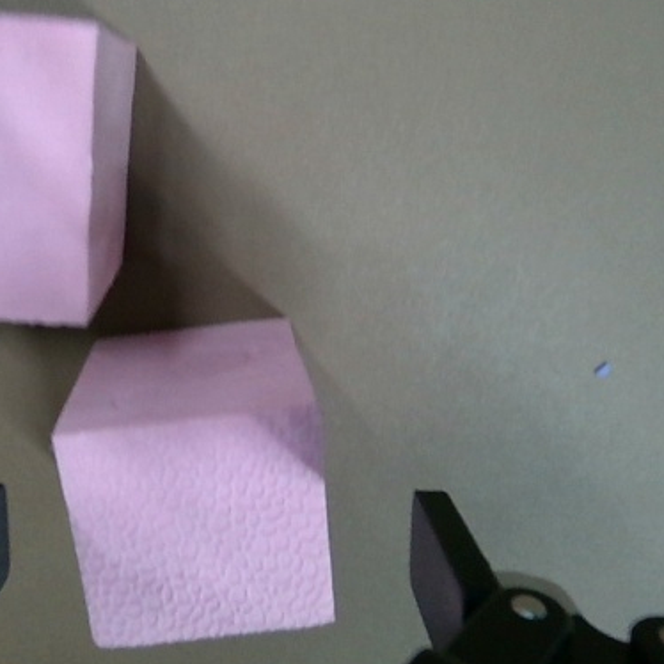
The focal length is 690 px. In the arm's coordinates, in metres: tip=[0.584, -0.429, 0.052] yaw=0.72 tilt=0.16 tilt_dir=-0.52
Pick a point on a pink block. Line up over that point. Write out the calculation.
Pink block: at (197, 480)
Where the gripper would land: (211, 525)
Gap right in the image ≈ -0.003 m
Gap up in the image ≈ 0.017 m
Image right, in the arm's axes = (cos(yaw), sin(yaw)) = (cos(0.72), sin(0.72)) = (0.752, 0.659)
Image up, in the arm's axes = (-sin(yaw), cos(yaw)) = (-0.659, 0.752)
Move = gap right * image right + gap up * image up = -0.003 * (0.752, 0.659) + 0.017 * (-0.659, 0.752) = (-0.013, 0.011) m
Target = tip + move = (0.584, -0.429) + (-0.013, 0.011) = (0.571, -0.418) m
Length of the move = sqrt((-0.013)^2 + 0.011^2) = 0.017 m
Lined up before moving (within 0.02 m)? 0.017 < 0.02, so yes
